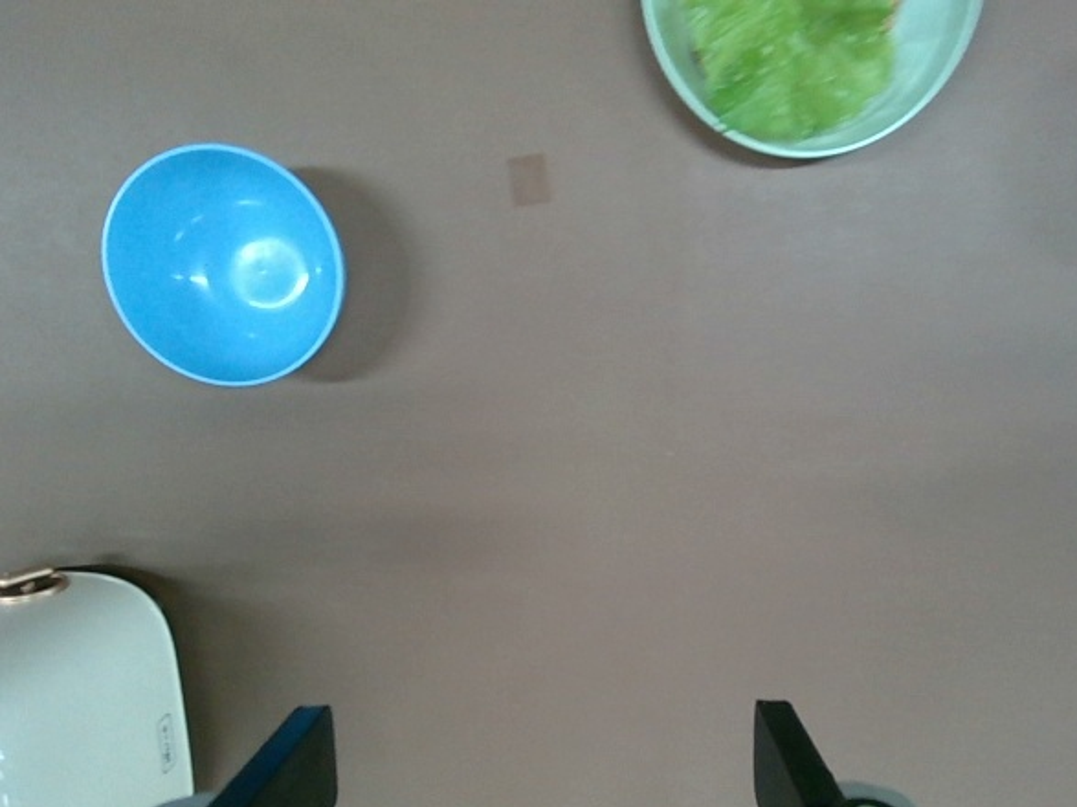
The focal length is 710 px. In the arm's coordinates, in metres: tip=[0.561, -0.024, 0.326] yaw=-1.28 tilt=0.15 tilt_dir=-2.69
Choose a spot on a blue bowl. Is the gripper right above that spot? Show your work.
Blue bowl: pixel (222, 255)
Going straight down, the gripper lands at: (565, 425)
Error right in the picture: about -0.212 m
Error up in the picture: about 0.117 m
Picture right, in the arm's axes = (cos(yaw), sin(yaw)) = (cos(-1.28), sin(-1.28)) = (0.287, -0.958)
Picture up, in the arm's axes = (-sin(yaw), cos(yaw)) = (0.958, 0.287)
Move = error right * picture right + error up * picture up = -0.212 * (0.287, -0.958) + 0.117 * (0.958, 0.287) = (0.051, 0.237) m
Target = tip + move = (0.561, -0.024) + (0.051, 0.237) = (0.612, 0.213) m
Length of the move = sqrt(0.051^2 + 0.237^2) = 0.242 m
Lined up (within 0.02 m)? 0.242 >= 0.02, so no
